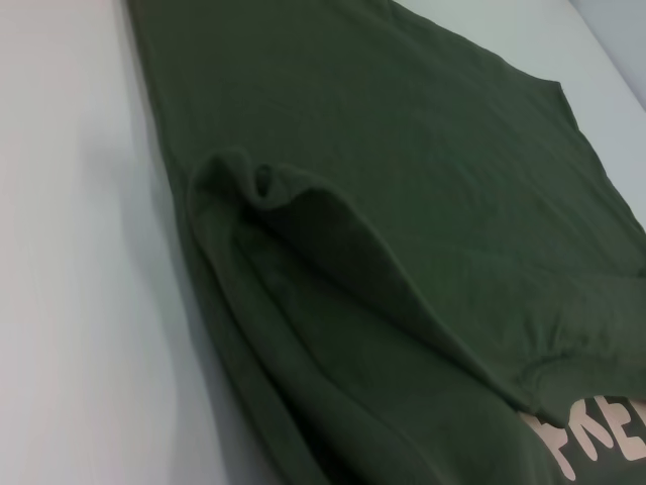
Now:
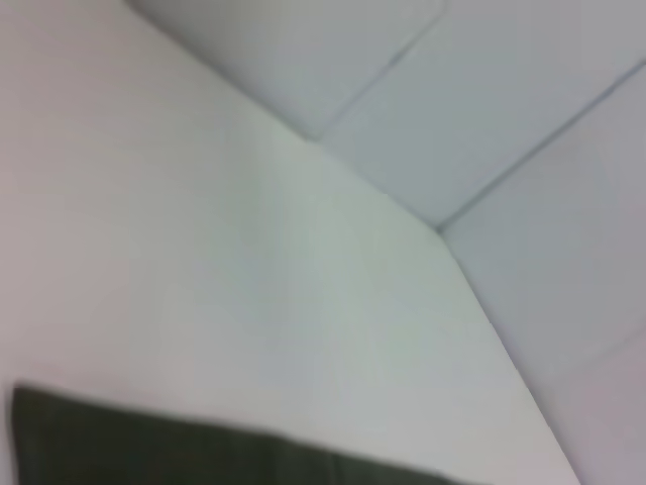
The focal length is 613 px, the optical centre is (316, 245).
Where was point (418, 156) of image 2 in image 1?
out of view
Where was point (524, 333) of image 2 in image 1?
out of view
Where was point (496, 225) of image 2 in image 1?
out of view
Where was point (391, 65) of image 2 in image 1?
out of view
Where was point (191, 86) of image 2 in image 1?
out of view
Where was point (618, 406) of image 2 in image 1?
out of view
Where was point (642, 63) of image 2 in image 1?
out of view
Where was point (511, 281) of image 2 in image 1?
out of view
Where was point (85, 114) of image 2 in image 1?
out of view
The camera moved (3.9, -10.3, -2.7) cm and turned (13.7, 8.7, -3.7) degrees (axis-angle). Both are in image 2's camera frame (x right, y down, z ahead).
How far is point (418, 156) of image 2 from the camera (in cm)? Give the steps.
Match in image 1: out of view, so can't triangulate
Depth ≈ 105.0 cm
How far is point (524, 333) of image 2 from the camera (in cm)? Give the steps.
Match in image 1: out of view, so can't triangulate
Depth ≈ 100.5 cm
